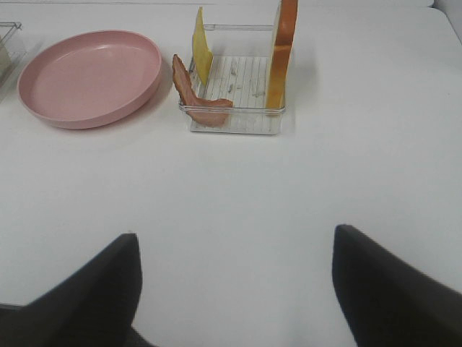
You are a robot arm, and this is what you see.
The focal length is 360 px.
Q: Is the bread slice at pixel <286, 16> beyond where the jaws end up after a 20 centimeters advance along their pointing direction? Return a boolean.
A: True
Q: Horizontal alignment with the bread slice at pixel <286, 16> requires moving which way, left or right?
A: Right.
